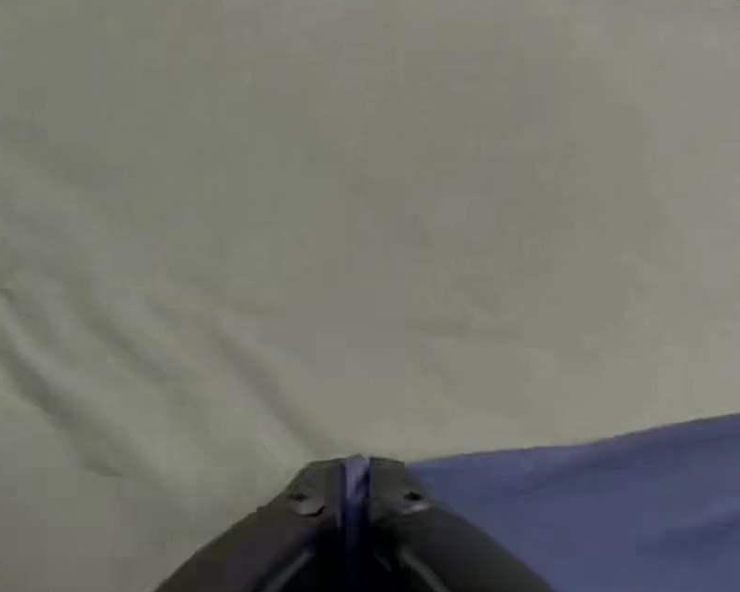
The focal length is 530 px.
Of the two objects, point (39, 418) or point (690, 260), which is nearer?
point (39, 418)

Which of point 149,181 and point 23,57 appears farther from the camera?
point 23,57

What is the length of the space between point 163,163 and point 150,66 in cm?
9.3

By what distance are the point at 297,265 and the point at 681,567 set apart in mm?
191

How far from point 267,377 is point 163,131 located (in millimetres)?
149

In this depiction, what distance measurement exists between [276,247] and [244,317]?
38 mm

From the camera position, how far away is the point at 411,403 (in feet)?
0.636

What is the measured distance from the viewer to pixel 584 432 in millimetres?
198

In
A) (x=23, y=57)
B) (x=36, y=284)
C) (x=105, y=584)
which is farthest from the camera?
(x=23, y=57)

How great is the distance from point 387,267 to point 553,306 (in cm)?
7.7

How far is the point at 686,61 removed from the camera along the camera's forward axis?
0.443 m

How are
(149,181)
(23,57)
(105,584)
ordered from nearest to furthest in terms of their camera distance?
1. (105,584)
2. (149,181)
3. (23,57)

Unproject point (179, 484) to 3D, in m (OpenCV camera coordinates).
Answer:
(-0.061, 0.063, 0.161)

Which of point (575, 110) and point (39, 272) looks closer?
point (39, 272)

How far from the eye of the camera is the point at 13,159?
223 millimetres

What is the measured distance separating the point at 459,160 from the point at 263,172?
10.6cm

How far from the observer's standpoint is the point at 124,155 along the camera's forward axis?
238mm

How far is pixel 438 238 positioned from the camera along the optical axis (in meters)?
0.243

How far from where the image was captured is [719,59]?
1.563ft

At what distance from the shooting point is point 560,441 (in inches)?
7.65

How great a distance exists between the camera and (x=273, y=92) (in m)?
0.286

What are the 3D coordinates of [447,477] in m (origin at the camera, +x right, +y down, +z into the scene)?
(0.025, 0.059, 0.164)

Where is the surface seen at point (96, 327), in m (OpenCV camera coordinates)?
(-0.104, 0.014, 0.185)
